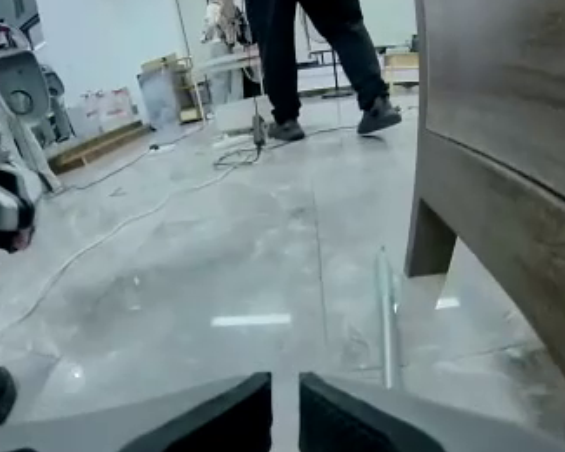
measured depth of the handle located at (385, 315) ... 31cm
the point at (185, 218) range from camera ... 66cm
farther-by the point at (157, 26) vs the point at (82, 249) ... 259cm
Euclidean distance the point at (82, 249) to the handle located at (385, 315) ... 75cm
distance camera to the point at (440, 23) ... 18cm
nearer of the point at (172, 26) and the point at (96, 150) ... the point at (96, 150)
